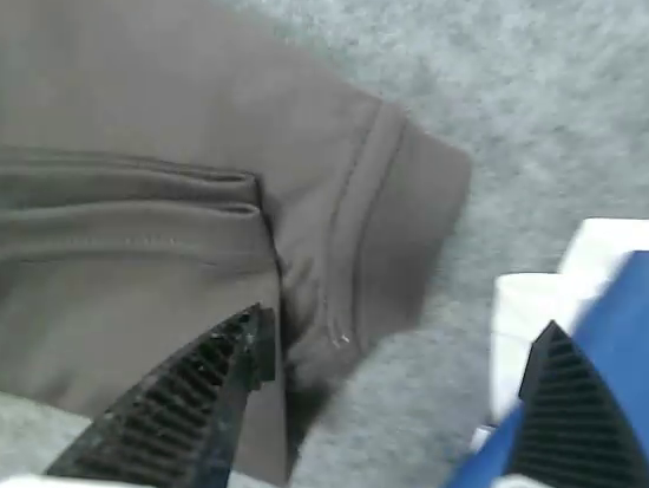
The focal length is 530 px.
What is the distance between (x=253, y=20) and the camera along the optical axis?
13.4 cm

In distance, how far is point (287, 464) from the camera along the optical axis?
195mm

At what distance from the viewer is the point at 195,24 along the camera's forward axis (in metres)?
0.134

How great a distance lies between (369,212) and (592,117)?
6.3 cm

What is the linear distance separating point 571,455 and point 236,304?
0.106 meters

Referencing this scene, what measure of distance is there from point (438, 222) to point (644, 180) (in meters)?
0.056

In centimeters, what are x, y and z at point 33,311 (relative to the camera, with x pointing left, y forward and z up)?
(9.2, 16.7, -2.1)

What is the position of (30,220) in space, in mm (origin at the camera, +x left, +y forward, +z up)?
(86, 155, 7)

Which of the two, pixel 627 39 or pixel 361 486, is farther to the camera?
pixel 361 486

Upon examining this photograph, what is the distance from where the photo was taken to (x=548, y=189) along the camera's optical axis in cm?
15.2

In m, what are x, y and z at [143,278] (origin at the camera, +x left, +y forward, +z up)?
(0.056, 0.163, -0.011)

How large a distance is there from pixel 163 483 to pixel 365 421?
118mm

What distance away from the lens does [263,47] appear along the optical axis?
13.7cm

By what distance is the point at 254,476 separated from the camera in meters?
0.196

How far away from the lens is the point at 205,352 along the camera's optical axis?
4.38 inches

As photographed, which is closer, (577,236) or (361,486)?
(577,236)

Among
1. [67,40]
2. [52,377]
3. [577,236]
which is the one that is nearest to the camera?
[67,40]

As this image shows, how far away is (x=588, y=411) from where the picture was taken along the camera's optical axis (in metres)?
0.093

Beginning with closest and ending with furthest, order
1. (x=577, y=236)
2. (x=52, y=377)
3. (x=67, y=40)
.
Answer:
(x=67, y=40)
(x=577, y=236)
(x=52, y=377)

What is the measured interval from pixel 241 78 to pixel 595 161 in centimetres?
9.8

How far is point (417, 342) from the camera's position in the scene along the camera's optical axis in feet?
0.567

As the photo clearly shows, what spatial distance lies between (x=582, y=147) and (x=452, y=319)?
0.061 metres

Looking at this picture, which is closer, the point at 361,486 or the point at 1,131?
the point at 1,131
